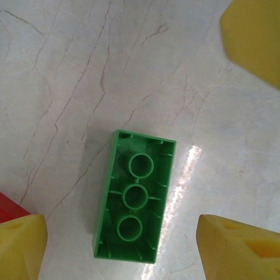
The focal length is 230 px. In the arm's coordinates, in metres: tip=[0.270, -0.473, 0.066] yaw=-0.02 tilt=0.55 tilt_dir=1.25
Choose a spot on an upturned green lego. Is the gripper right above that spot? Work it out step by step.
Upturned green lego: at (135, 195)
Going straight down, the gripper lands at: (112, 212)
Gap right in the image ~ 0.013 m
Gap up in the image ~ 0.007 m
Image right, in the arm's axes = (cos(yaw), sin(yaw)) = (cos(-0.02), sin(-0.02)) = (1.000, -0.020)
Image up, in the arm's axes = (-sin(yaw), cos(yaw)) = (0.020, 1.000)
Move = gap right * image right + gap up * image up = 0.013 * (1.000, -0.020) + 0.007 * (0.020, 1.000) = (0.013, 0.007) m
New position = tip + move = (0.270, -0.473) + (0.013, 0.007) = (0.283, -0.466) m
Distance to move = sqrt(0.013**2 + 0.007**2) = 0.015 m
Lined up (within 0.02 m)? 0.015 < 0.02, so yes
